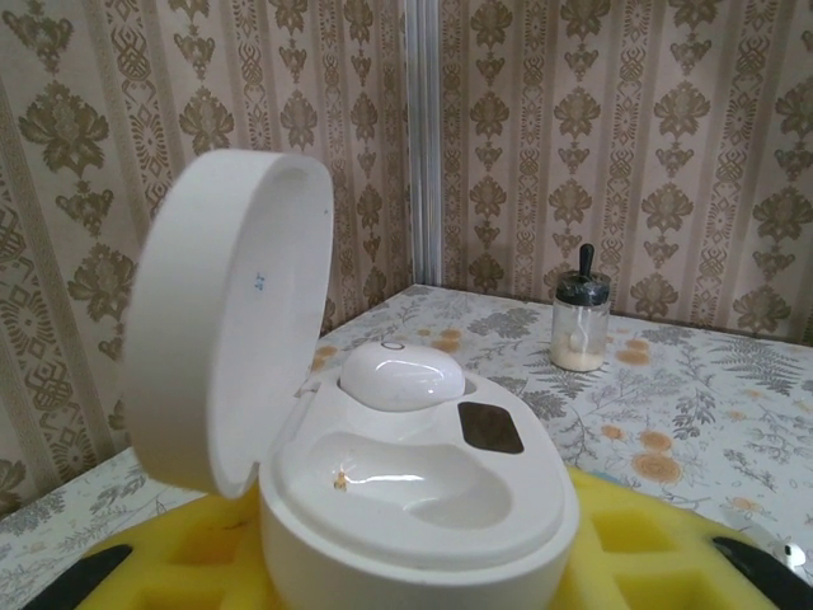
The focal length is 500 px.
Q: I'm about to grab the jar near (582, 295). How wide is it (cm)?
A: Best guess: 6.2 centimetres.
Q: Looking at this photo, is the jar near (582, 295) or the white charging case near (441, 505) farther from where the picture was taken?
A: The more distant is the jar.
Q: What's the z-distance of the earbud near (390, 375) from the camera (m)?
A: It's roughly 0.079 metres from the lens.
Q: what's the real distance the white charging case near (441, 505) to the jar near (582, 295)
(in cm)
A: It's about 54.2 centimetres.
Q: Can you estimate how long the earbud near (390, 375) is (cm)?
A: I'd guess 2.0 centimetres.
